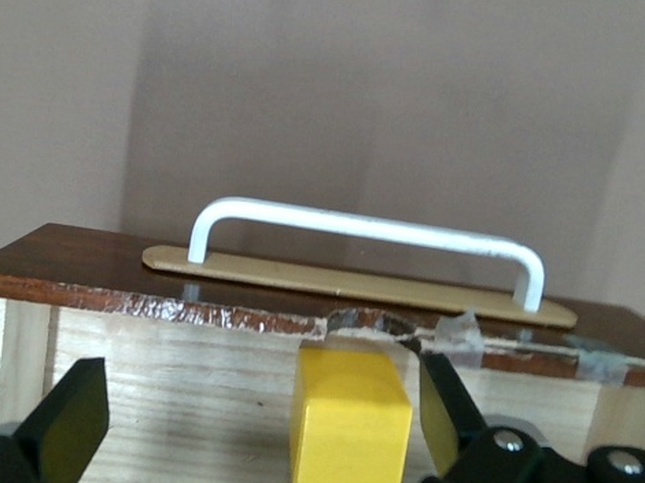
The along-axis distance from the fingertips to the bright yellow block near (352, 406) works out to 6.5 cm.
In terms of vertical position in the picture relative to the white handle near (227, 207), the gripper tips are further down.
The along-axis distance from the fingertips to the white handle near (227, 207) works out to 7.6 cm.
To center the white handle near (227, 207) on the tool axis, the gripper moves 2.0 cm left and 3.5 cm up.
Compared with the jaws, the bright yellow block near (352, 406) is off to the right.
